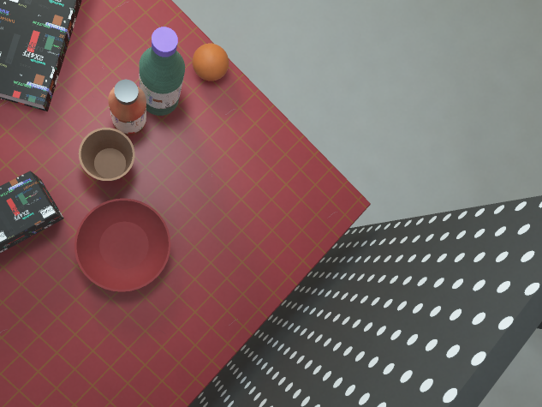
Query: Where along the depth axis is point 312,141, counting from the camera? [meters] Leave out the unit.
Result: 1.822
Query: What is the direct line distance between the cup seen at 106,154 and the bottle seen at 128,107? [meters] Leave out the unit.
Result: 0.133
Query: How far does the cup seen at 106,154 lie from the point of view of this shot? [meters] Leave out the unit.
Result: 0.841
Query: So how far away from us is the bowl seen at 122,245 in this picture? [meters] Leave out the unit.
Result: 0.832
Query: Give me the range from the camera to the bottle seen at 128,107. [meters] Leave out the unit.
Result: 0.734
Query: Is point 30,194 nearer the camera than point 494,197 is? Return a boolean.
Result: True
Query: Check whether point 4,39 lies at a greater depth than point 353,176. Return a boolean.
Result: False
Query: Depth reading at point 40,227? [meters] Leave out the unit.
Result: 0.780
